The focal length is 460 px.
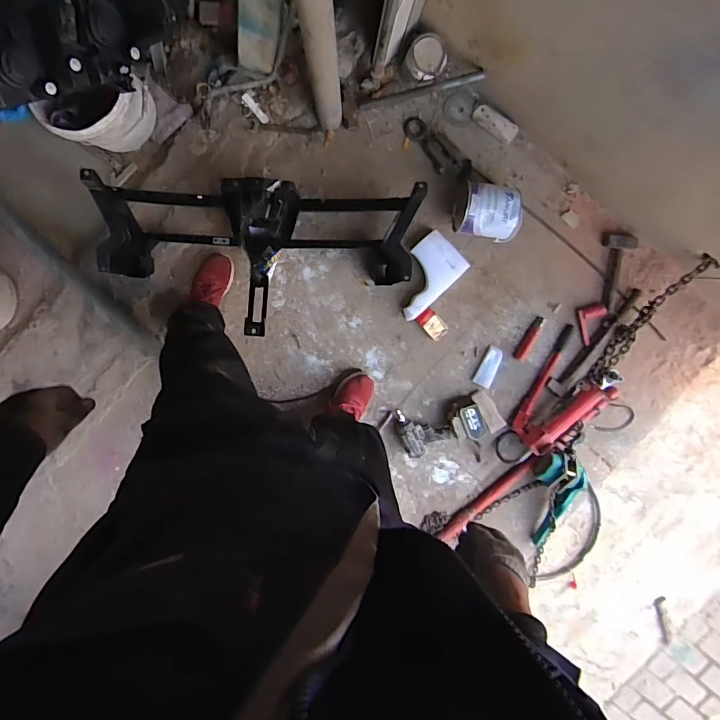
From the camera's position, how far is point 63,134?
41.80 inches

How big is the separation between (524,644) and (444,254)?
1.24 meters

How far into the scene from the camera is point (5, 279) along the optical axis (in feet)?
4.26

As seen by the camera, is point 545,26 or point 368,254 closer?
point 545,26

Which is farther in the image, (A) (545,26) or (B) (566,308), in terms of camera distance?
(B) (566,308)

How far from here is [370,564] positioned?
0.30m

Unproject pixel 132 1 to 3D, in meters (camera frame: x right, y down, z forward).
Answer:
(-0.468, -0.740, 0.835)

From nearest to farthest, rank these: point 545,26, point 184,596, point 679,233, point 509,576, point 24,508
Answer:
point 184,596
point 509,576
point 545,26
point 679,233
point 24,508

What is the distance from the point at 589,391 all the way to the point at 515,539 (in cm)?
55.4

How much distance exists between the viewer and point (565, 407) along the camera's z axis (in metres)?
1.51

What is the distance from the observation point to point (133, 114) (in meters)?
1.12

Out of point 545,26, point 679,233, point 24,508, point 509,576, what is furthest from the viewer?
point 24,508

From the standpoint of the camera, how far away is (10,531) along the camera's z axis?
1457 mm

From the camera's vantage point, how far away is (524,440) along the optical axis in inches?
58.57

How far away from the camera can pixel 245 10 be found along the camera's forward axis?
0.96 m

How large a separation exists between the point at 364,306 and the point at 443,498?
695 mm

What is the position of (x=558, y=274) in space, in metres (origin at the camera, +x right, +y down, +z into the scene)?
(0.618, -0.278, 1.443)

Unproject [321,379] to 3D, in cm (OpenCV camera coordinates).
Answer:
(-12.5, 5.4, 146.3)

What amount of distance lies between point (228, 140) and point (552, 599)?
1895 millimetres

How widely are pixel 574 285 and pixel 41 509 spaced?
5.990 ft

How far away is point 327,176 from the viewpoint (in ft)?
4.40

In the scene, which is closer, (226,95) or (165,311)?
(226,95)

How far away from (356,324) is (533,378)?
1.937 feet
